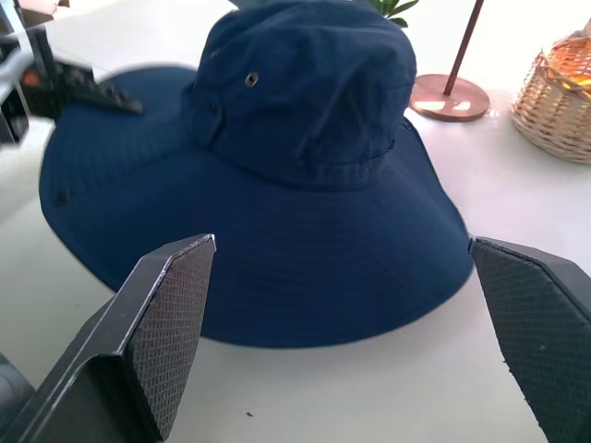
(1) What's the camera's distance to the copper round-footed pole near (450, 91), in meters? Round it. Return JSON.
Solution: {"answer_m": 0.51}
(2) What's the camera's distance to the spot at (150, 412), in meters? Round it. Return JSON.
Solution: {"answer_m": 0.06}
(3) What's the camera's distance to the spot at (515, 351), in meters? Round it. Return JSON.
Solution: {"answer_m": 0.08}
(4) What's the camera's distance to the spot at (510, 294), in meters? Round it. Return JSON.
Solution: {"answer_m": 0.08}
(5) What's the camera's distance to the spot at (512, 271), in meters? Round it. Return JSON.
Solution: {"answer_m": 0.08}
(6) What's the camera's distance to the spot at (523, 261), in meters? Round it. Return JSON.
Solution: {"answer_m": 0.08}
